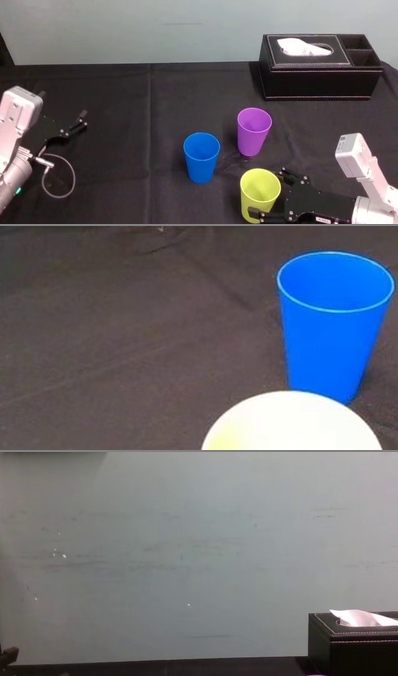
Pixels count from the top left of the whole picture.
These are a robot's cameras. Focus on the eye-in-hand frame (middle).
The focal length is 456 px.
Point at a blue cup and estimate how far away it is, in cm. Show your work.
Pixel: (335, 321)
Edge pixels: (280, 309), (376, 336)
Span in pixels = sqrt((376 - 280)^2 + (336 - 309)^2) = 100 px
Actual span ≈ 5.5 cm
Depth = focal length * actual span / span in pixels = 456 * 5.5 / 100 = 25.1 cm
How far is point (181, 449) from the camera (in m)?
0.263
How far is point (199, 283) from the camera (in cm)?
40.3
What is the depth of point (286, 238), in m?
0.472
